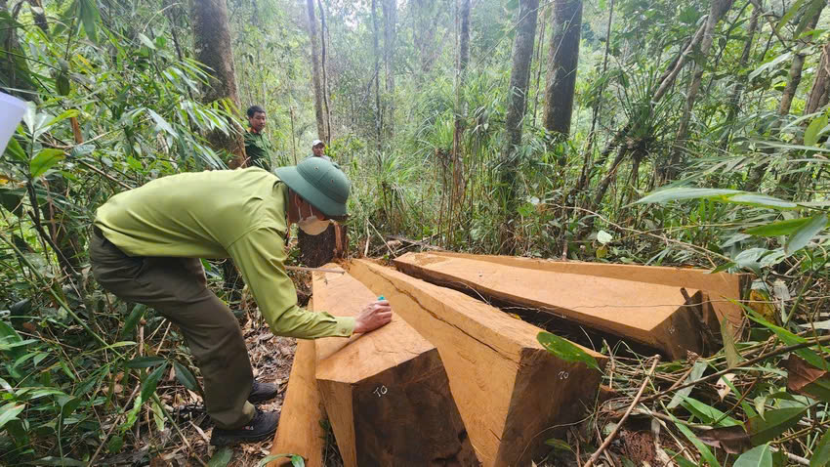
If the black boot seen at (248, 430) and the olive green trousers seen at (190, 318) were placed side by side, the bigger would be the olive green trousers.
The maximum extent of the green pith helmet seen at (318, 185) is roughly 0.28 m.
The depth of the green pith helmet seen at (318, 185) is 1.53 m.
In camera coordinates, the olive green trousers seen at (190, 318) has a depth of 1.60 m.
